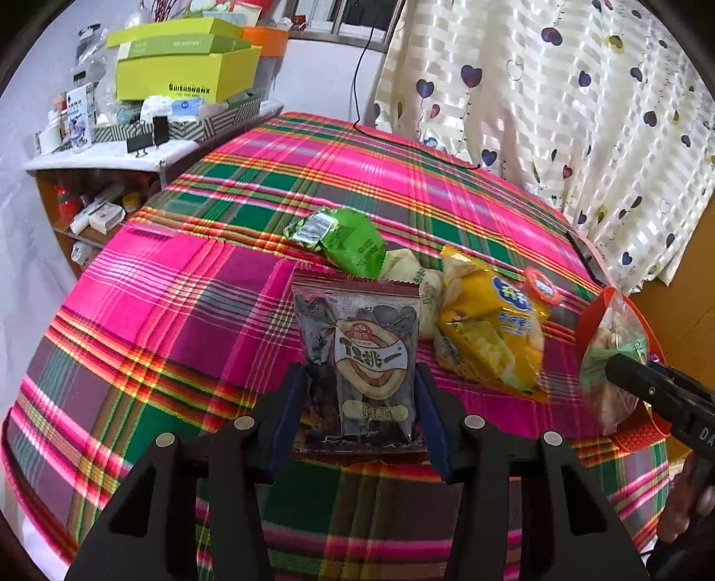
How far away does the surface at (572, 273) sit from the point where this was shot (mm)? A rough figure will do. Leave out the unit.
347

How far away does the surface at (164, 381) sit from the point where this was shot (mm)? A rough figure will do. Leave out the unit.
124

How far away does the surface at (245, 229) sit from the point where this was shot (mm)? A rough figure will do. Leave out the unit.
216

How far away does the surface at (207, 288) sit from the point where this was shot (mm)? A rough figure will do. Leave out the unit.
170

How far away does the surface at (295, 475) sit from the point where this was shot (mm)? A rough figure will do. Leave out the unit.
115

